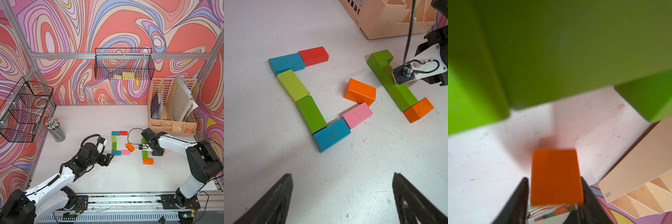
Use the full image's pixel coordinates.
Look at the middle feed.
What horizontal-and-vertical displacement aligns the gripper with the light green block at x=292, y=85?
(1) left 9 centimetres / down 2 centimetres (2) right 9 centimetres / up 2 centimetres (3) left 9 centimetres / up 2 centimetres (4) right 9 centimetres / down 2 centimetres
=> (3) left 9 centimetres / up 2 centimetres
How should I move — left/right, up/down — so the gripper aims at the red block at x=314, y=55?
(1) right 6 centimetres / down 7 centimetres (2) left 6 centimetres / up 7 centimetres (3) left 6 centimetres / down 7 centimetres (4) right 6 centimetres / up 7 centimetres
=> (2) left 6 centimetres / up 7 centimetres
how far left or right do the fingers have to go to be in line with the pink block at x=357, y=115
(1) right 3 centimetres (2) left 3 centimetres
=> (1) right 3 centimetres
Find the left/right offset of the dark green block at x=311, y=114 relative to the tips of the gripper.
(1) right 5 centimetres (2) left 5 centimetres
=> (2) left 5 centimetres
